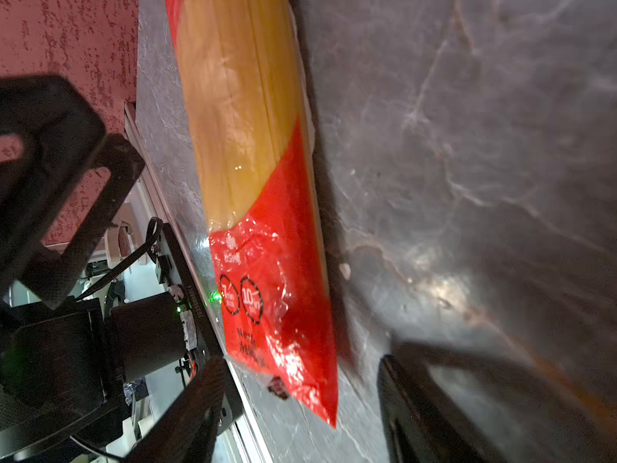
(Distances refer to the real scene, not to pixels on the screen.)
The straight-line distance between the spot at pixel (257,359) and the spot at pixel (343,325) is 4.6 cm.
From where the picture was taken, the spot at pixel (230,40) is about 10.1 cm away.
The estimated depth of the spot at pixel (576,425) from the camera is 6.6 cm.
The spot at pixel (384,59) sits 8.6 cm from the camera.
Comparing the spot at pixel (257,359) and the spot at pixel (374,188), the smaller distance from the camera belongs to the spot at pixel (374,188).
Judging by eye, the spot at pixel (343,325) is 11.6 cm from the camera.
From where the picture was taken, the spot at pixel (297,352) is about 10.4 cm away.
